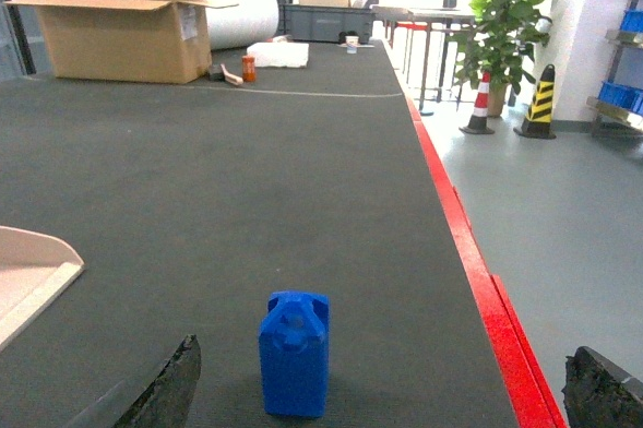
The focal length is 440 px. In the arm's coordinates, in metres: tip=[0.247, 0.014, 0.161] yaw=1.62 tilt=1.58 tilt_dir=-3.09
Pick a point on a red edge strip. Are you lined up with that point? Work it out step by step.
Red edge strip: pixel (498, 322)
Where the gripper would land if lowered straight down: below the image
Offset right in the image ≈ 0.149 m
Offset up in the image ≈ 0.265 m
Image right, in the arm's axes = (cos(yaw), sin(yaw)) = (cos(1.62), sin(1.62)) = (-0.049, 0.999)
Image up, in the arm's axes = (-sin(yaw), cos(yaw)) = (-0.999, -0.049)
Move = offset right · image right + offset up · image up = 0.149 · (-0.049, 0.999) + 0.265 · (-0.999, -0.049) = (-0.272, 0.136) m
Goal = tip + move = (0.247, 0.014) + (-0.272, 0.136) = (-0.025, 0.150) m
Length of the move = √((-0.272)² + 0.136²) = 0.304 m
Lined up (within 0.02 m)? 0.304 ≥ 0.02, so no
